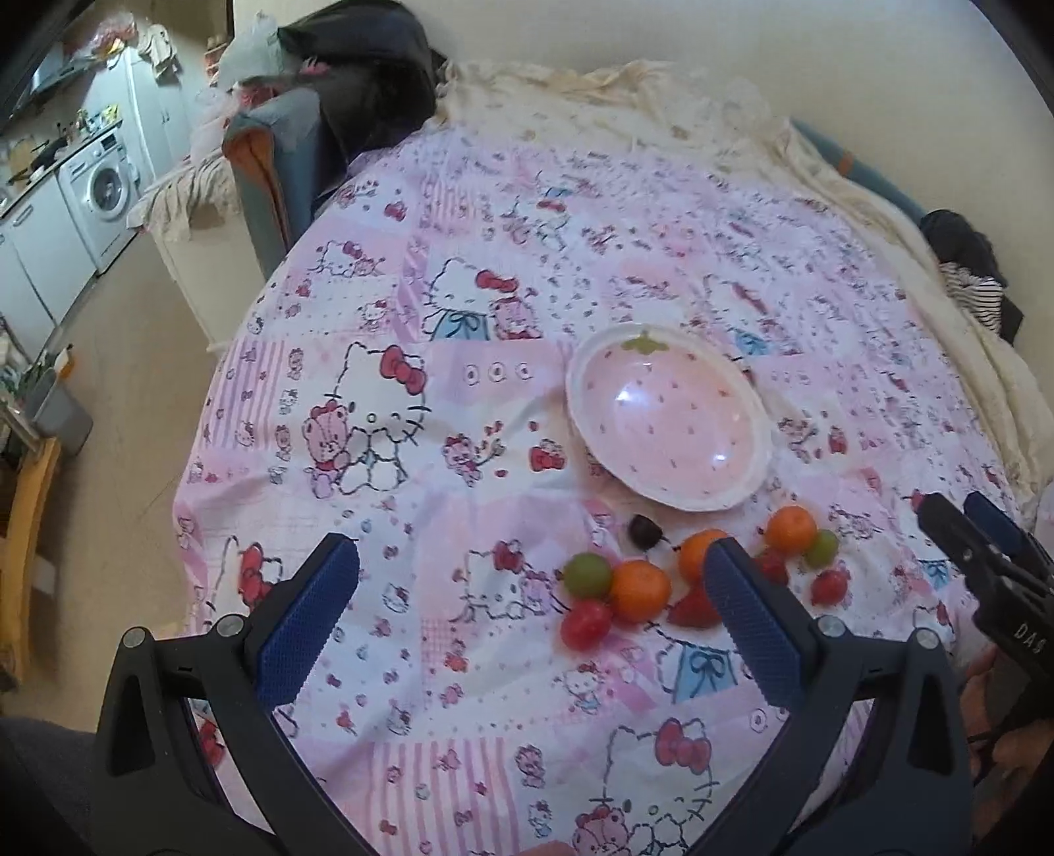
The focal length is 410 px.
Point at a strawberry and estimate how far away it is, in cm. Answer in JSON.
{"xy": [692, 608], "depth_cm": 23.2}
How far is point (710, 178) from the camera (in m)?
0.731
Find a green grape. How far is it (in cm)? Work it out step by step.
Position in the image: (589, 575)
Endpoints: (562, 576), (612, 576)
Apparent size = 612 - 562 = 50 px
Physical size ~ 3.2 cm
Depth = focal length * physical size / apparent size = 410 * 3.2 / 50 = 26.2 cm
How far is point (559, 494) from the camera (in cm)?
28.7
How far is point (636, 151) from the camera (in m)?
0.768
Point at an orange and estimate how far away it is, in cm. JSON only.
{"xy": [641, 590], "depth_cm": 23.4}
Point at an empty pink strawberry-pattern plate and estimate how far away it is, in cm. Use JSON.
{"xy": [670, 423], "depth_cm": 35.2}
